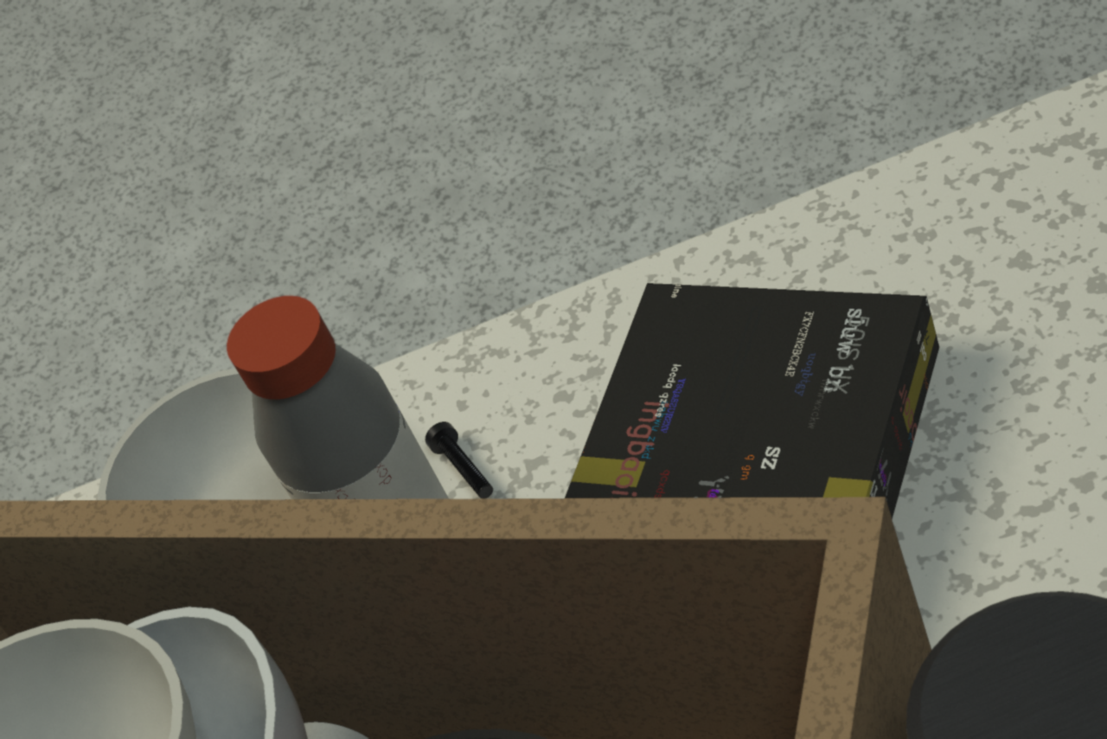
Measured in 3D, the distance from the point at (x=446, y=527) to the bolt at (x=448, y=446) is 6.9 inches.
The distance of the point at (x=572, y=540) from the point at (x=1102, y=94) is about 12.8 inches.
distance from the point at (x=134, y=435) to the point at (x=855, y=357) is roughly 10.3 inches
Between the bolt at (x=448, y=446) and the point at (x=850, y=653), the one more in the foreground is the point at (x=850, y=653).
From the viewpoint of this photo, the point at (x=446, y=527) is 22.5 inches away.
